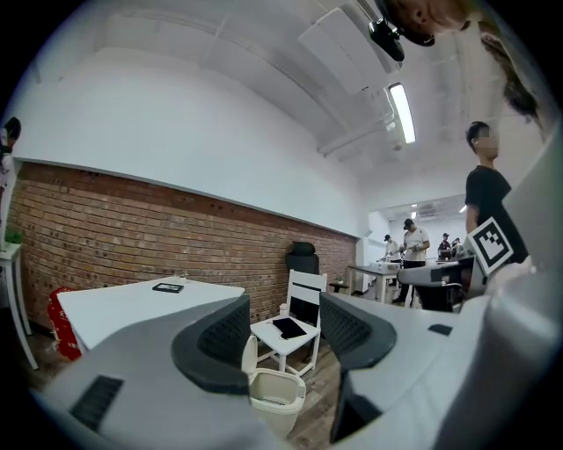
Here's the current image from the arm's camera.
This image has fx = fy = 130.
**Which is the more distant of pixel (x=230, y=215) and pixel (x=377, y=249)?**
Pixel (x=377, y=249), by depth.

**In terms of distance to the camera, which is greater: pixel (x=286, y=129) or pixel (x=326, y=249)?**
Pixel (x=326, y=249) is deeper.

**Please tell me whether pixel (x=354, y=259) or pixel (x=318, y=150) is farther from the camera.**
Pixel (x=354, y=259) is the more distant one.

**Tell me how far into the scene pixel (x=229, y=218) sits, measured from the camera. (Unit: metres)**
Maybe 1.15 meters.

